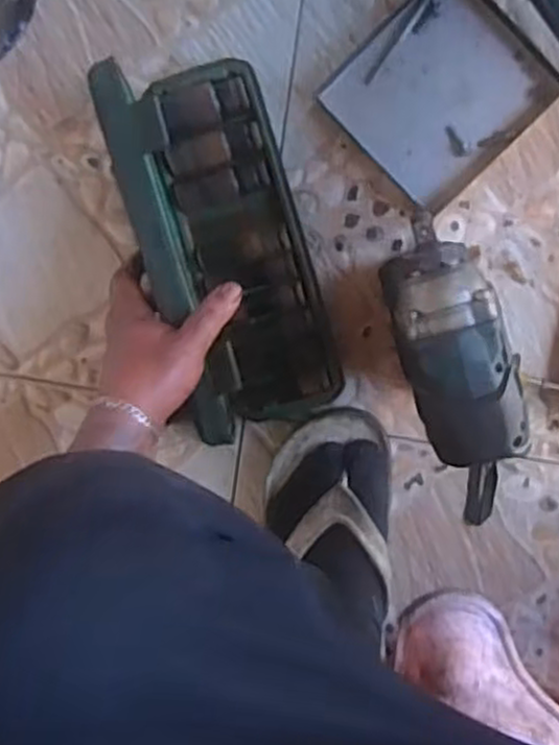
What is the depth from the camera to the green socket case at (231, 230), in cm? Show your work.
Opposite edges: (110, 57), (224, 444)
True span across the view: about 31.6 cm
Span in the image = sqrt((224 - 110)^2 + (444 - 57)^2) = 403 px
Focal length: about 790 px
Distance from the camera = focal length * true span / span in the image = 790 * 31.6 / 403 = 61.9 cm
